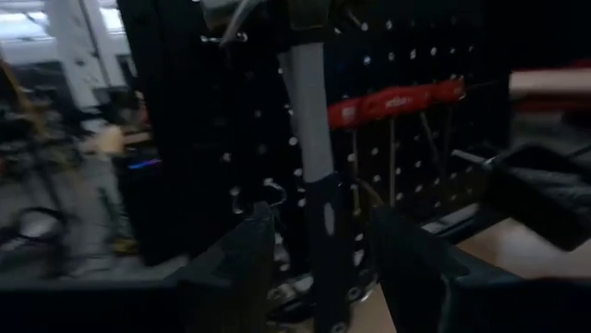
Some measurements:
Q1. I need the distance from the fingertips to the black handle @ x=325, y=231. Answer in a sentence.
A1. The straight-line distance between the gripper tips and the black handle @ x=325, y=231 is 0.116 m.

